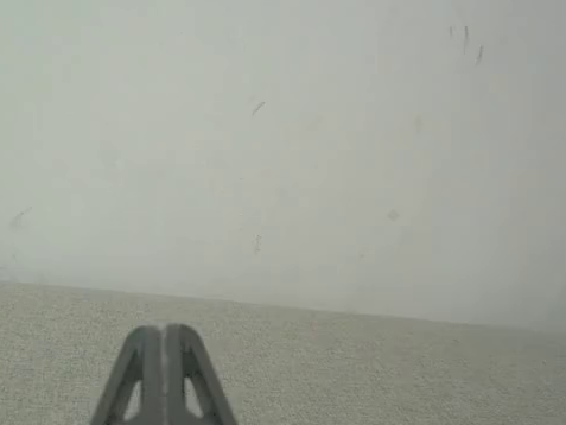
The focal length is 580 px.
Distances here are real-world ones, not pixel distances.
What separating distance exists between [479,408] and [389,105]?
28.6cm

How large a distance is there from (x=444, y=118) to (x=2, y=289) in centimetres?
40.9

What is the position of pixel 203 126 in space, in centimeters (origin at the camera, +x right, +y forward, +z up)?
(-7.2, 52.4, 7.6)

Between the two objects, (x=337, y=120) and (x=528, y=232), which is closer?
(x=337, y=120)

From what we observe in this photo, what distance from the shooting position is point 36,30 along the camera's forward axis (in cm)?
46.1

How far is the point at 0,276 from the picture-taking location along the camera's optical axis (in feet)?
1.77

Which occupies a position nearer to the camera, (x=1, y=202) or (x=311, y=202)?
(x=1, y=202)

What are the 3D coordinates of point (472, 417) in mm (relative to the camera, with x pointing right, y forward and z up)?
(108, 352, -119)

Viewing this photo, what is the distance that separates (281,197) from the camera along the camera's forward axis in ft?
1.86

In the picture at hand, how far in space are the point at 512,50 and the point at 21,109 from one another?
0.43 meters

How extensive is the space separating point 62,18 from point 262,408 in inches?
13.63

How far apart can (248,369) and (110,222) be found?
254 millimetres

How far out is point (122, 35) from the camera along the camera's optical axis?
478mm

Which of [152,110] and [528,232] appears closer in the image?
[152,110]

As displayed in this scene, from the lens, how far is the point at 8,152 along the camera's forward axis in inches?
19.46

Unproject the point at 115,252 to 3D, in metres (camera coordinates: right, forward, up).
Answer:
(-0.163, 0.554, -0.038)

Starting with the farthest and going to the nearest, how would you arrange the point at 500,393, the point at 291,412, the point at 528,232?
the point at 528,232 → the point at 500,393 → the point at 291,412

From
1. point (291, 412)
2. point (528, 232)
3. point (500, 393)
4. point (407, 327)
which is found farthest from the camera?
point (528, 232)

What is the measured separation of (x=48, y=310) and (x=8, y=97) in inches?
8.30

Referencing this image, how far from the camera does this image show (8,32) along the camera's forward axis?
0.46 m

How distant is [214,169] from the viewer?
542mm

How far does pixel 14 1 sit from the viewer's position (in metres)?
0.45

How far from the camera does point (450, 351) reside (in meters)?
0.43
